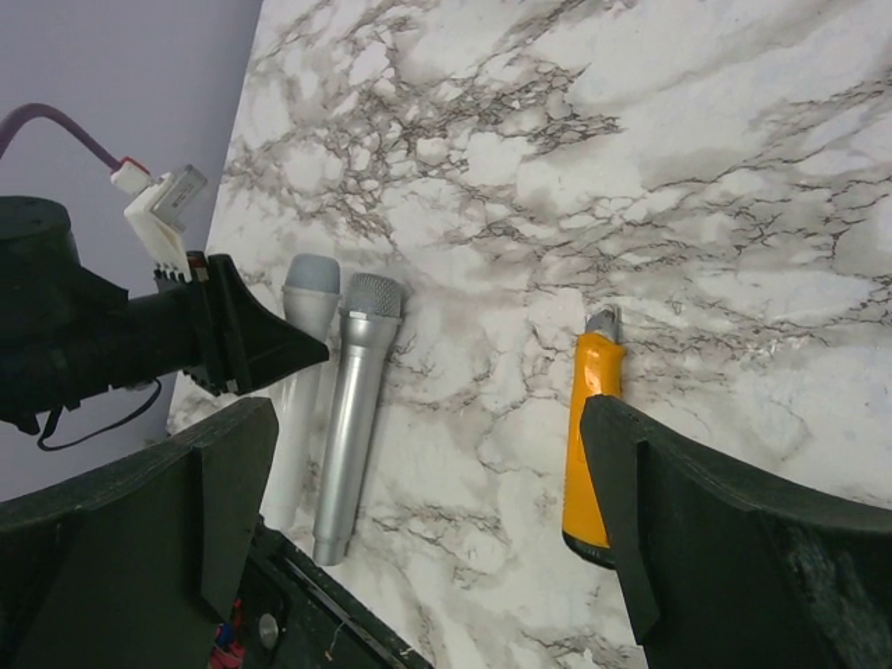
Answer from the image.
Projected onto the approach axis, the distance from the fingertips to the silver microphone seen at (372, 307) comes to 201 millimetres.
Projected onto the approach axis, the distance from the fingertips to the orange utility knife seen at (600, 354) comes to 109 millimetres.
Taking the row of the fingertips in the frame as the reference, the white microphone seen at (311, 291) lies above it.
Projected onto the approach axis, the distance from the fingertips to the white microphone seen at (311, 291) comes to 224 millimetres.
